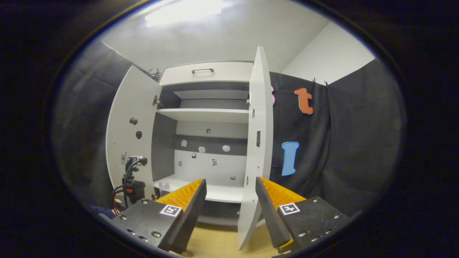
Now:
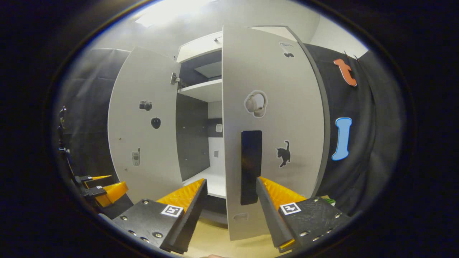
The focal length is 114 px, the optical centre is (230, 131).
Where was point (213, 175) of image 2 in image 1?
[178, 180]
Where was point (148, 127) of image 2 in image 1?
[133, 137]
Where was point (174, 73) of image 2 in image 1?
[156, 96]
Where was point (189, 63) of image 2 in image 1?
[169, 87]
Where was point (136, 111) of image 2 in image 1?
[127, 124]
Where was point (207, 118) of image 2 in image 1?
[175, 134]
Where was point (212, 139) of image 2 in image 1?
[177, 151]
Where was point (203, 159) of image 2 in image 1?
[169, 167]
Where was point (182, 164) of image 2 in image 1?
[153, 170]
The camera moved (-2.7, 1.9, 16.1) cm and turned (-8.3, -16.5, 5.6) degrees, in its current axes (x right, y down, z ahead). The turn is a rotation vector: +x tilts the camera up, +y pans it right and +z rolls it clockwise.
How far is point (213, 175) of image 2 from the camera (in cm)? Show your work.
Match in image 1: (178, 180)
Lens distortion: too large to triangulate
Depth by eye: about 55.2 cm
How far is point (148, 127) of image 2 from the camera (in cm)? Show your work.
Match in image 1: (133, 137)
Lens distortion: too large to triangulate
Depth by eye: about 29.8 cm
